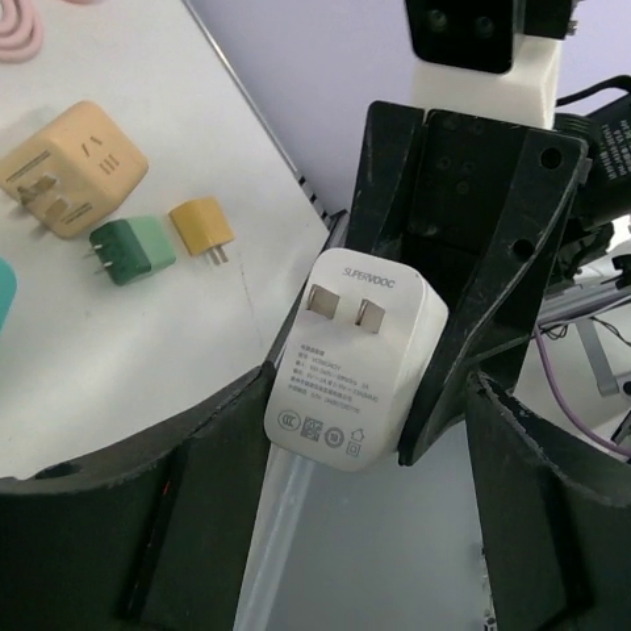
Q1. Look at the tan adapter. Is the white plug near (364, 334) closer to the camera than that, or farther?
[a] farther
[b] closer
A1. b

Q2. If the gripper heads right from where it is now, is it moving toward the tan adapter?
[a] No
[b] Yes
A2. a

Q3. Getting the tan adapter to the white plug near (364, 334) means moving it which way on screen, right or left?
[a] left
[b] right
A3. b

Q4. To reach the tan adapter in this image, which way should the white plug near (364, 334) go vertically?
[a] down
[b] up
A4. b

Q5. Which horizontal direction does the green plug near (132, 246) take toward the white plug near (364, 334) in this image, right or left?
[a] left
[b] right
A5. b

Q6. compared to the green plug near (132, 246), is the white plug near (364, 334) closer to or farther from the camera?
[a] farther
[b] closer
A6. b

